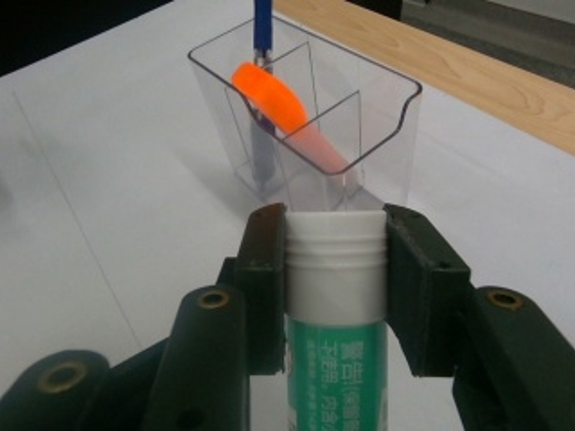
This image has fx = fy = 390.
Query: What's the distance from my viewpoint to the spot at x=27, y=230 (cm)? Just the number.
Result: 30.0
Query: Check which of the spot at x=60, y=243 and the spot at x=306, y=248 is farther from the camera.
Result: spot at x=60, y=243
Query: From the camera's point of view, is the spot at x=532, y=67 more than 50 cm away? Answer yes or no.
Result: yes
